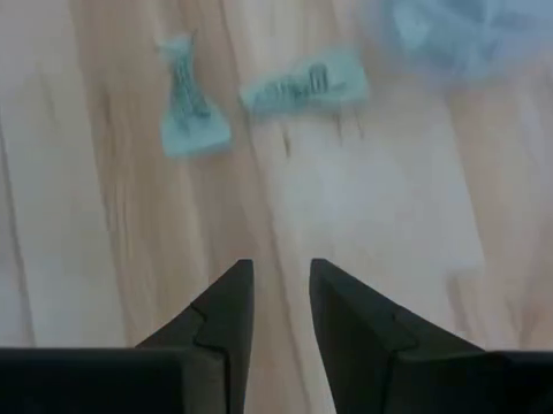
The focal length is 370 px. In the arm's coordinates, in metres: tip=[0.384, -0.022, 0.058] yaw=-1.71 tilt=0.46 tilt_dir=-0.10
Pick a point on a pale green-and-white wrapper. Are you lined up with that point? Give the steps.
Pale green-and-white wrapper: at (326, 84)
Where the gripper would land: (272, 261)
Gap right in the image ≈ 0.027 m
Gap up in the image ≈ 0.084 m
Image right, in the arm's axes = (cos(yaw), sin(yaw)) = (cos(-1.71), sin(-1.71)) = (-0.139, -0.990)
Image up, in the arm's axes = (-sin(yaw), cos(yaw)) = (0.990, -0.139)
Move = gap right * image right + gap up * image up = 0.027 * (-0.139, -0.990) + 0.084 * (0.990, -0.139) = (0.079, -0.038) m
Target = tip + move = (0.384, -0.022) + (0.079, -0.038) = (0.463, -0.060) m
Length of the move = sqrt(0.079^2 + (-0.038)^2) = 0.088 m
Lined up (within 0.02 m)? 0.088 >= 0.02, so no
